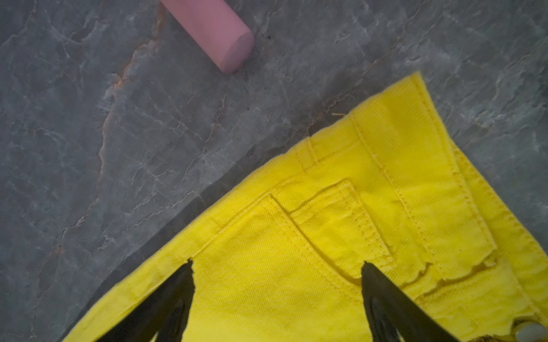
Is it a move to the right to line the TCP up with the pink handle at (208,18)? Return a boolean. False
What is the forward (approach-axis) distance from the jaw tips to the pink handle at (208,18)? (Unit: centimetres) Roughly 5.4 cm.
I'm the arm. In my wrist camera, how far is the pink handle at (208,18) above or below where I'm pointing? (Unit: centimetres) 10.5 cm up.
